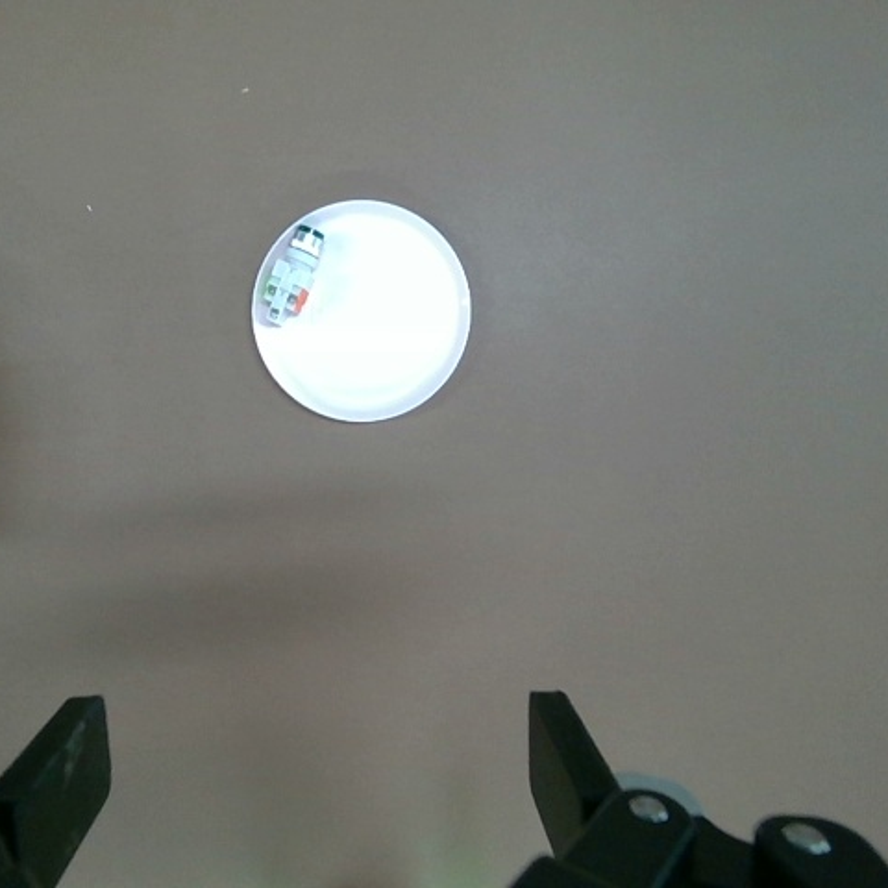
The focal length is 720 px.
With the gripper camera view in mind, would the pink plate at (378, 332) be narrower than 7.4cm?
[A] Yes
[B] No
B
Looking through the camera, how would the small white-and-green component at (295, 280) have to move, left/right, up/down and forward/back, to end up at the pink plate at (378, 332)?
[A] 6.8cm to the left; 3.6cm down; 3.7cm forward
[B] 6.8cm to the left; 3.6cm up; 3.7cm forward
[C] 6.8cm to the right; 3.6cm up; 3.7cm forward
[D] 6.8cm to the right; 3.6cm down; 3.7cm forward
D
